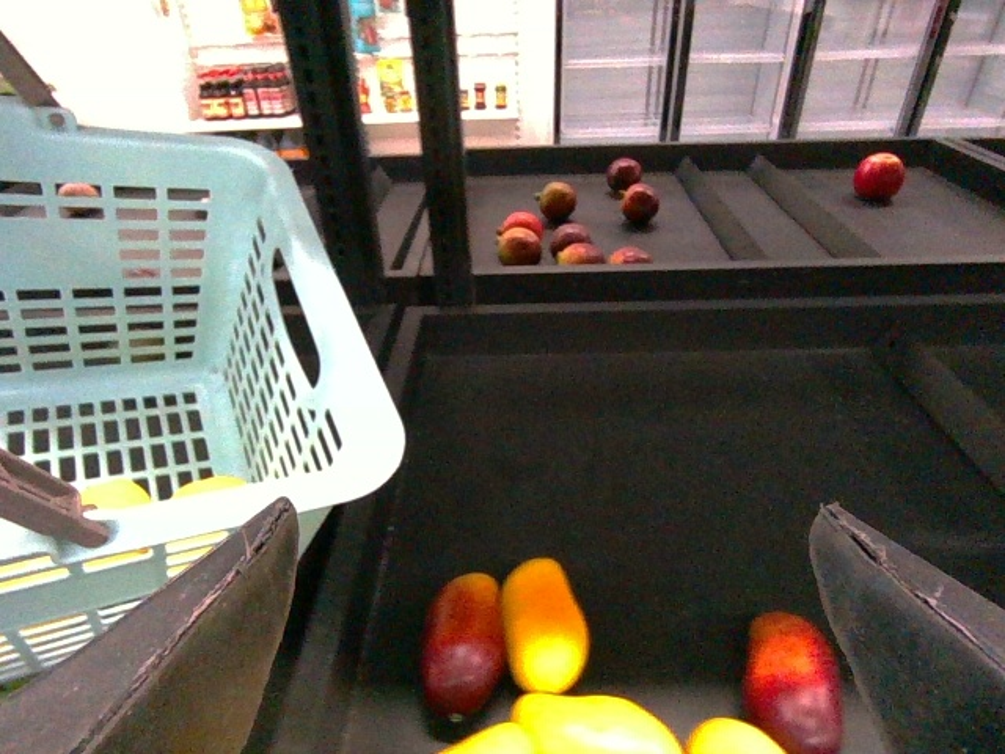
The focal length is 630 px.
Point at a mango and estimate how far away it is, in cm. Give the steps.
Position in the image: (544, 622)
Endpoints: (504, 633), (584, 619)
Apparent size = √((584 − 504)² + (633 − 619)²) = 81 px
Physical size ≈ 6.6 cm
Depth = focal length × physical size / apparent size = 630 × 6.6 / 81 = 51.3 cm
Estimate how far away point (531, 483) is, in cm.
69.9
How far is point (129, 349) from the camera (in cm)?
47.0
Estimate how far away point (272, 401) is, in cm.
40.0
